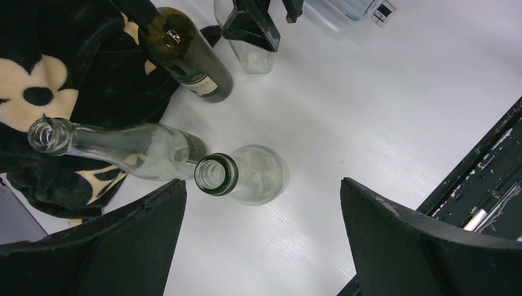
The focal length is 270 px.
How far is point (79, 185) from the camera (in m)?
0.426
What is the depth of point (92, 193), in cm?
45.7
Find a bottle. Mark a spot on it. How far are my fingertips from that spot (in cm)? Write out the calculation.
Where the fingertips would meet: at (261, 182), depth: about 14.9 cm
Bottle: at (178, 50), depth: about 32.3 cm
Ahead = object depth - fingertip depth = 32.3 - 14.9 = 17.4 cm
Right of the fingertips: about -10.3 cm
Down from the fingertips: about -13.8 cm
Straight-line distance = sqrt(ahead^2 + right^2 + down^2) = sqrt(17.4^2 + (-10.3)^2 + (-13.8)^2) = 24.5 cm
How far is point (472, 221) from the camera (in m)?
0.425
